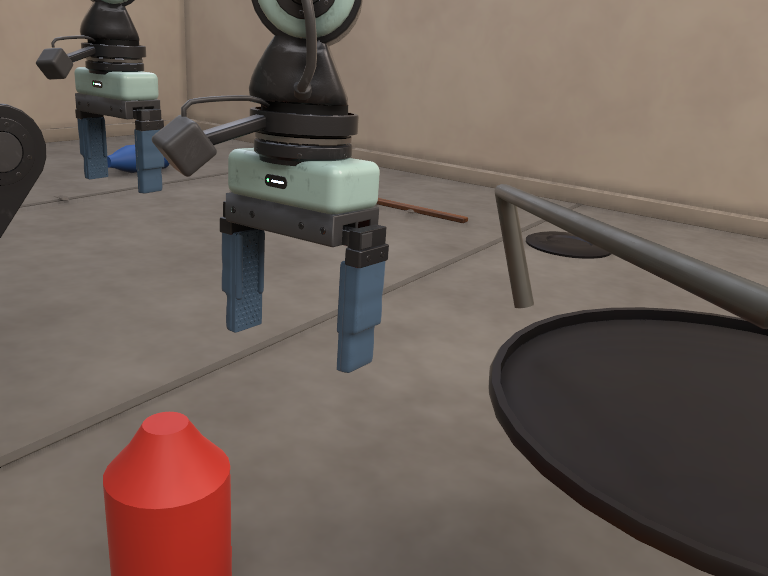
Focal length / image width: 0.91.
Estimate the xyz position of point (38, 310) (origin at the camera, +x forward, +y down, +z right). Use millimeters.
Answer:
(1202, 39, -592)

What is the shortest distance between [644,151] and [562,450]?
1933 mm

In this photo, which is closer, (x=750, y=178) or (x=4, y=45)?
(x=750, y=178)

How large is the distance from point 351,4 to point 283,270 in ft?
3.600

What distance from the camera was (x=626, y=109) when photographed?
2.167 m

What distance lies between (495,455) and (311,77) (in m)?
0.596

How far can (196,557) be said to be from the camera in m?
0.503

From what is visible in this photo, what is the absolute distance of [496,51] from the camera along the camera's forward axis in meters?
2.358

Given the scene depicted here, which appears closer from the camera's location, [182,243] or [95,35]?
[95,35]

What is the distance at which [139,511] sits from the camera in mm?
477

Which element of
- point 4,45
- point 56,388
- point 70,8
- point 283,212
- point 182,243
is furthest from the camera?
point 70,8

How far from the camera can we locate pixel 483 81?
2411mm

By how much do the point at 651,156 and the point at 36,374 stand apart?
1.836 meters

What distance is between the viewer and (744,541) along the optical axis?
36.9cm

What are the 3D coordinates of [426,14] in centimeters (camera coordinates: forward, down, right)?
(246.9, -96.3, 15.0)

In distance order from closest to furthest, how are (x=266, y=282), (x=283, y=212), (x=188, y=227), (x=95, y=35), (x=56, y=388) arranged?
(x=283, y=212)
(x=95, y=35)
(x=56, y=388)
(x=266, y=282)
(x=188, y=227)

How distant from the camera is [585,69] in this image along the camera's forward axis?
7.242 feet

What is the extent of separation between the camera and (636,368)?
0.561 m

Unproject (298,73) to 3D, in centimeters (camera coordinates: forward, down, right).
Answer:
(41.8, -12.8, -5.1)

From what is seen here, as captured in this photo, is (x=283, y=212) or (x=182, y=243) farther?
(x=182, y=243)

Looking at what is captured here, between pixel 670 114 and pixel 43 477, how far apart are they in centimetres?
195.2

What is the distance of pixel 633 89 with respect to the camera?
214.1cm

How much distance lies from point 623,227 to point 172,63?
2.155 meters
